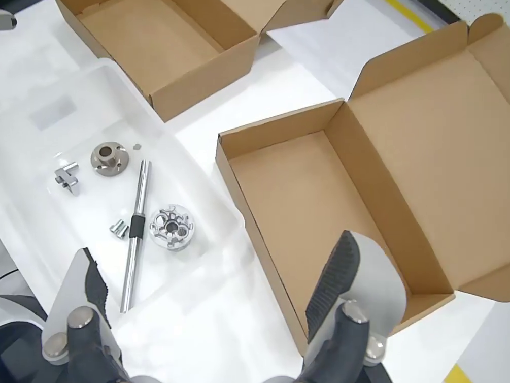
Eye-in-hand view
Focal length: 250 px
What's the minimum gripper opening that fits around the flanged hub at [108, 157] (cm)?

5.5 cm

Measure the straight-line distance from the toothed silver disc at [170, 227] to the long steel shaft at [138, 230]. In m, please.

0.044 m

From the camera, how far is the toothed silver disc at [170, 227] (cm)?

34.4 cm

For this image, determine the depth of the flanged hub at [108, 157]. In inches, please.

14.0 in

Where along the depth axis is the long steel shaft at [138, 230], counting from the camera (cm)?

34.0 cm

